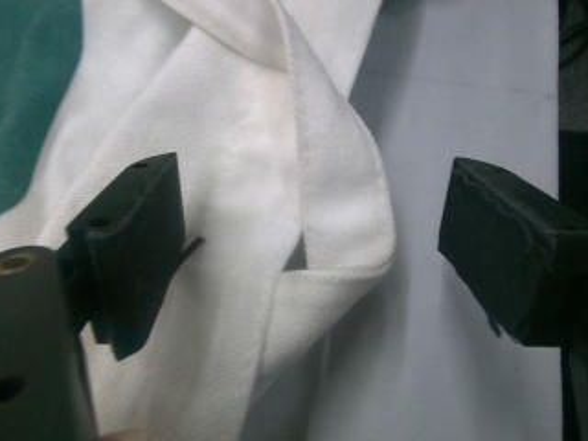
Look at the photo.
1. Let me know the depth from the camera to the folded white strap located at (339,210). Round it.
0.09 m or so.
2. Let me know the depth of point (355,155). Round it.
0.10 m or so.
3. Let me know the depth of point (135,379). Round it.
0.09 m or so.
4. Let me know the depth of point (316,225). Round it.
0.09 m or so.
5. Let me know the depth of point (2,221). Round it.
0.11 m or so.
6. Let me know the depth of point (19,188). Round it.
0.12 m or so.
